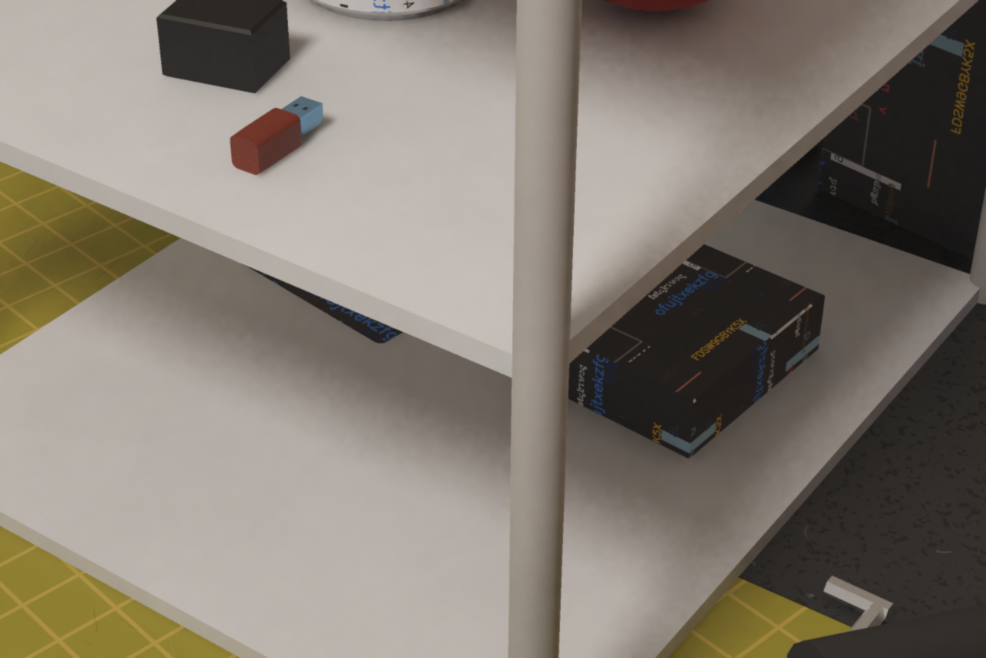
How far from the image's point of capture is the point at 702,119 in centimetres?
58.0

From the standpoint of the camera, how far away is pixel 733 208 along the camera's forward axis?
546mm

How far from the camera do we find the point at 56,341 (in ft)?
2.492

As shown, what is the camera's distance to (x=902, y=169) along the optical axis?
83.0 cm

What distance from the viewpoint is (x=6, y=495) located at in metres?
0.683

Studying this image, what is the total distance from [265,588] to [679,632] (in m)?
0.140

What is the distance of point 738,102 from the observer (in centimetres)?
58.8

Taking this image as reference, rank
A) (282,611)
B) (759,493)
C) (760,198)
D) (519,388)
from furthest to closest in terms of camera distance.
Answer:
(760,198) > (759,493) > (282,611) > (519,388)

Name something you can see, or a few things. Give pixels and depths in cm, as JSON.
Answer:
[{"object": "plug", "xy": [274, 135], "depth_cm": 55.0}]

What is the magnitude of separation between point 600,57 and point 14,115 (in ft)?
0.603

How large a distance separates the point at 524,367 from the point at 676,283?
0.936 ft

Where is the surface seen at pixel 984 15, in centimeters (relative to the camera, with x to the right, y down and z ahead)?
(19.7, -12.6, 76.6)

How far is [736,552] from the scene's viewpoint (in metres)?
0.661

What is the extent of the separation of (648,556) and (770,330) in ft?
0.368

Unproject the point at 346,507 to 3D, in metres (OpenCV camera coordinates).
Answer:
(-0.052, 0.063, 0.679)

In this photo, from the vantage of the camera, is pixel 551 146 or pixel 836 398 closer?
pixel 551 146

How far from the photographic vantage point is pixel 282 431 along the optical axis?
0.714m

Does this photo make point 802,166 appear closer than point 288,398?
No
